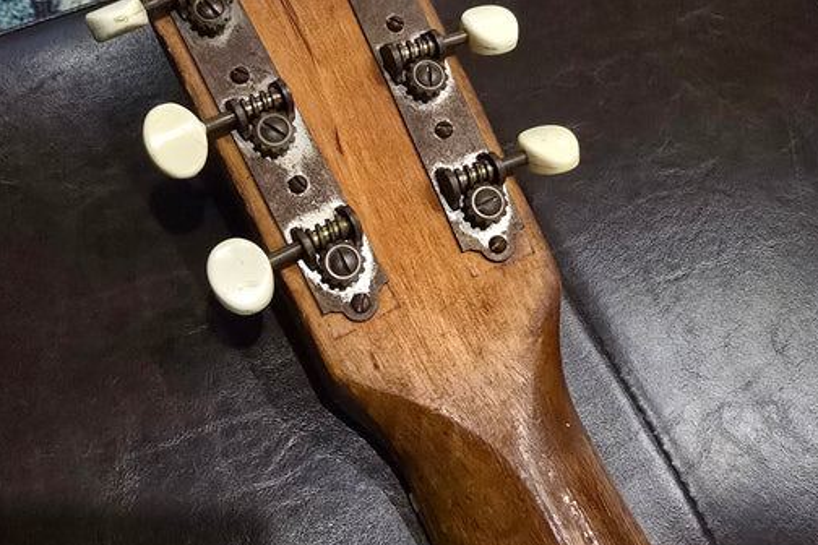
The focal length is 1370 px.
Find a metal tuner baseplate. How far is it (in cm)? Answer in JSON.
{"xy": [265, 125], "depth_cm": 32.4}
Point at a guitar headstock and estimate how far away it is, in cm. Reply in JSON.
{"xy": [330, 90], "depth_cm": 33.5}
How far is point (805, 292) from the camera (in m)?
0.37
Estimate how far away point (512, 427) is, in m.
0.32
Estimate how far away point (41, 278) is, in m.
0.35
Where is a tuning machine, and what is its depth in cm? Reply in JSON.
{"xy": [305, 247], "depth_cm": 31.8}
